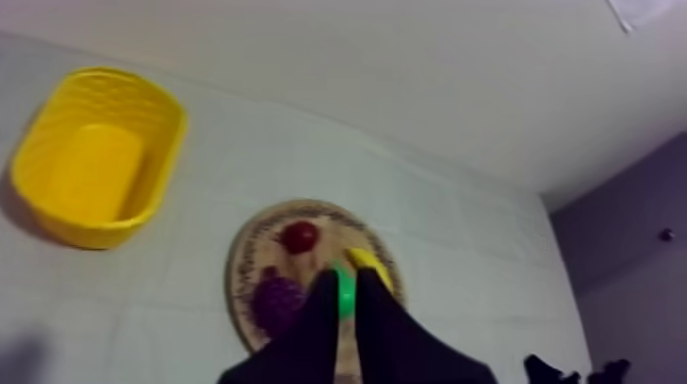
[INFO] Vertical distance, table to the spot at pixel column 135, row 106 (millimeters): 64
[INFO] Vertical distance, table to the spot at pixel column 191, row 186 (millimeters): 0
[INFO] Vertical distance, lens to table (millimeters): 524
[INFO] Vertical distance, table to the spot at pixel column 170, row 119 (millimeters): 87
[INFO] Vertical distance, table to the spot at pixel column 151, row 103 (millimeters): 83
